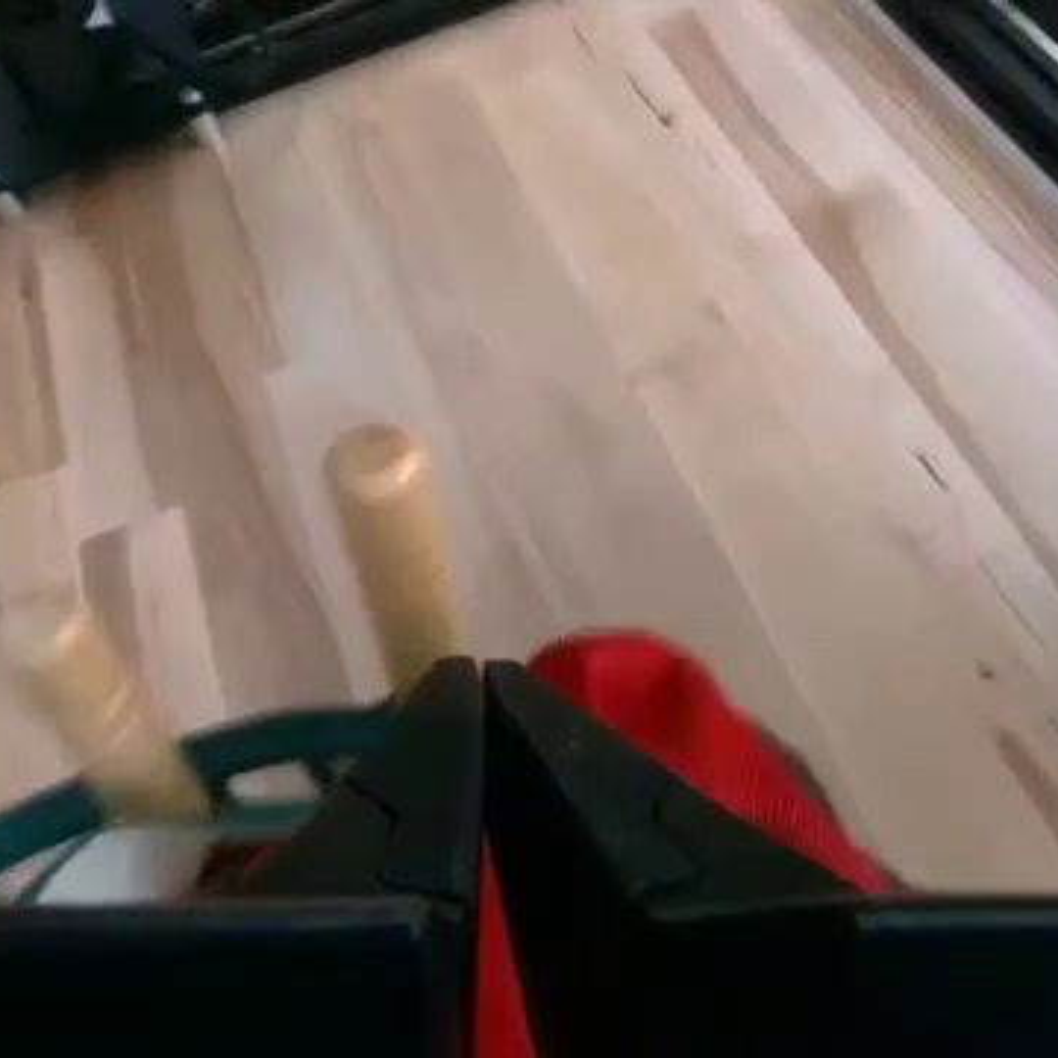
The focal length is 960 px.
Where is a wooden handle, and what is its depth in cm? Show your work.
Pixel: (380, 456)
Edges: (355, 563), (443, 541)
Apparent size = sqrt((443 - 355)^2 + (563 - 541)^2) = 91 px
True size ≈ 1.5 cm
Distance = focal length * true size / apparent size = 960 * 1.5 / 91 = 15.8 cm
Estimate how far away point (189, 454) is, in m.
0.389
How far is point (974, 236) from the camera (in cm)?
36.5
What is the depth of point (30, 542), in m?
0.383
